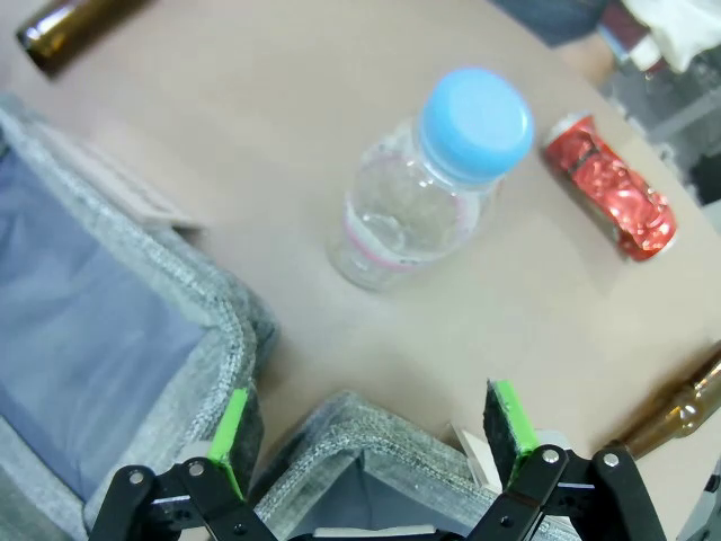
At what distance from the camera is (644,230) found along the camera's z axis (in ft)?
0.839

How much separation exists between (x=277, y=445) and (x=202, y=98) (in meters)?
0.244

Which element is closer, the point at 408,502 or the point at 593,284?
the point at 408,502

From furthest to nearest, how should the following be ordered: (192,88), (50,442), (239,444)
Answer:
(192,88) → (50,442) → (239,444)

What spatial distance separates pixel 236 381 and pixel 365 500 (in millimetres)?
140

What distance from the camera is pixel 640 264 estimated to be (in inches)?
11.75

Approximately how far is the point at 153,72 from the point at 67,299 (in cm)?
18.0

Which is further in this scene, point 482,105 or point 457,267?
point 457,267

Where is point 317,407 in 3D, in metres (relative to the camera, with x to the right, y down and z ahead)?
(-0.027, 0.079, 0.243)

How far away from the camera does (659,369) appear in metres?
0.287

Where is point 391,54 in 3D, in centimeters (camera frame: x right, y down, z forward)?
(2.4, -17.7, 29.1)

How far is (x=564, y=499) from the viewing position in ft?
0.286

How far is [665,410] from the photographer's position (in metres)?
0.254

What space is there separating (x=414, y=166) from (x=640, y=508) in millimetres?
114

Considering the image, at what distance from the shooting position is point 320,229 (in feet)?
0.860

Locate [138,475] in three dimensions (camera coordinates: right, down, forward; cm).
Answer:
(-5.7, 5.0, 8.6)

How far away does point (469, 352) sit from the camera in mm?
264

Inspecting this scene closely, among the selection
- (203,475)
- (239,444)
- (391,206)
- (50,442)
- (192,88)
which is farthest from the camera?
(192,88)

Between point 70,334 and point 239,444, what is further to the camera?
point 70,334

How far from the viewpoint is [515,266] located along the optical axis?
27.9 cm

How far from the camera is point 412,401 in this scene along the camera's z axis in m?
0.254

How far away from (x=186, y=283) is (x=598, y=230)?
0.303 metres

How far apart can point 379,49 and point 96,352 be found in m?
0.300
